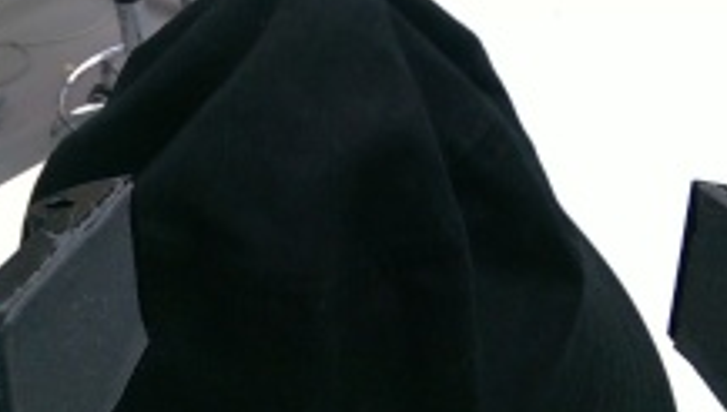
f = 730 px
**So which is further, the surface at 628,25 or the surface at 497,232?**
the surface at 628,25

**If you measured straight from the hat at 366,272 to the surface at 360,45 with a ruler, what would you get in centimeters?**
5.6 centimeters

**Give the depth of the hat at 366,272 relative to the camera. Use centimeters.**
17.4 centimeters

